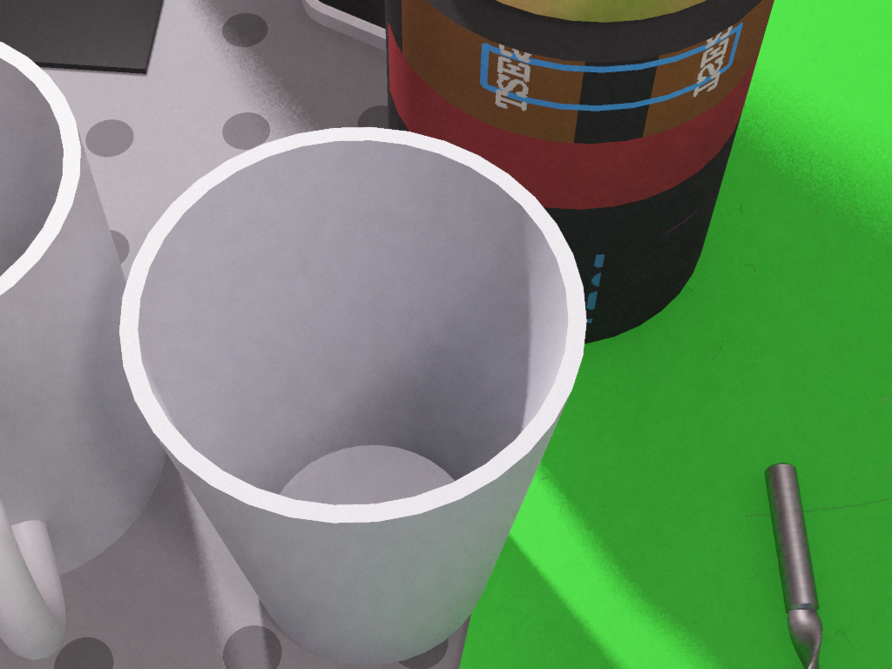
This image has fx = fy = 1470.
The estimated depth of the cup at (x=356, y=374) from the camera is 31.8 cm.
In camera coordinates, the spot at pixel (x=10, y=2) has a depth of 41.7 cm.
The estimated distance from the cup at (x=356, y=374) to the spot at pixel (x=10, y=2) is 17.7 cm.
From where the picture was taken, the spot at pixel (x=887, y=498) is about 34.0 cm away.
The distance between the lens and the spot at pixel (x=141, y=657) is 32.1 cm.
